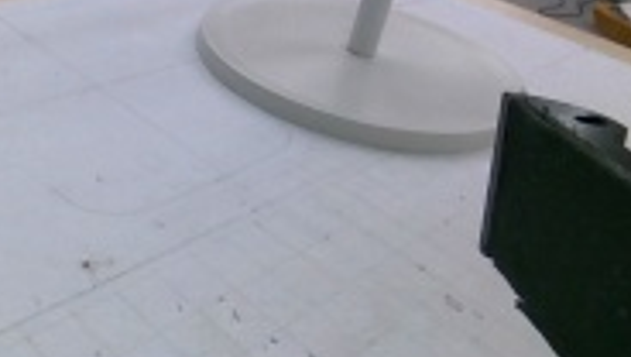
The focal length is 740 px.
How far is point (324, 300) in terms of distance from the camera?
30.1 centimetres

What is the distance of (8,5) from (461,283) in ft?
1.083

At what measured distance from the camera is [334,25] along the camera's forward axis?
1.743ft

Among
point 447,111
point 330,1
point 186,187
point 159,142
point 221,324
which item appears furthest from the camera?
point 330,1

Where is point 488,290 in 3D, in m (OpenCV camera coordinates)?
(0.068, 0.045, 0.336)

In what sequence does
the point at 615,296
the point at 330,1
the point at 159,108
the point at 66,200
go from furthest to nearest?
the point at 330,1 > the point at 159,108 > the point at 66,200 > the point at 615,296

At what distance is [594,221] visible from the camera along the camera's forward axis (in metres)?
0.089

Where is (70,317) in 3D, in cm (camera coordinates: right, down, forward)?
(-8.5, 4.9, 25.3)

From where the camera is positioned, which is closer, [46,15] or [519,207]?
[519,207]

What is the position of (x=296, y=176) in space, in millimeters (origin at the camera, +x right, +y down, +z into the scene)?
(-10, -1, 371)

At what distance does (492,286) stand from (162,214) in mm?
140

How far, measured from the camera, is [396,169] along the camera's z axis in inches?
15.85

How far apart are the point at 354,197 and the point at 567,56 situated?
12.70 inches

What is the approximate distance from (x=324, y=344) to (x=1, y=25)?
0.295 metres

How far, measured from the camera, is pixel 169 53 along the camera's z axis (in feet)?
1.502

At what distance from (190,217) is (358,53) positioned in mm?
212

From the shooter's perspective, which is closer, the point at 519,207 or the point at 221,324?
the point at 519,207

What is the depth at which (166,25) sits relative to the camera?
0.498 metres

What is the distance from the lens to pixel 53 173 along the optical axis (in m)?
0.319

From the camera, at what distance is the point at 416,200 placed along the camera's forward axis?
38.1 centimetres

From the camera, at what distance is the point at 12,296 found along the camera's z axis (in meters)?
0.253

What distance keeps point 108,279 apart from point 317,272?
0.086 metres

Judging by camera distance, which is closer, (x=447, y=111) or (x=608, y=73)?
(x=447, y=111)
